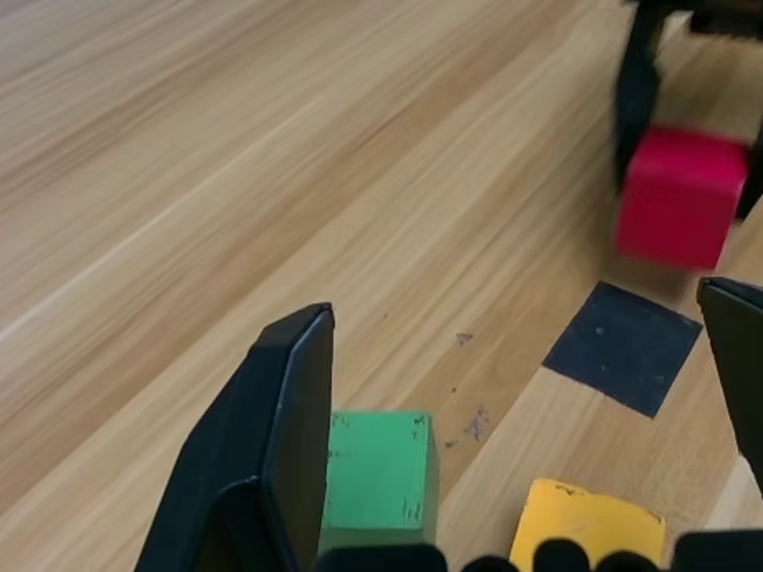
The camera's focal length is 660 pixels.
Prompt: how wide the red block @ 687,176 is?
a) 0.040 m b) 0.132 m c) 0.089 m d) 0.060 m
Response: a) 0.040 m

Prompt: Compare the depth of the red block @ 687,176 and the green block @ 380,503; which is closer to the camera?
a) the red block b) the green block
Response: b) the green block

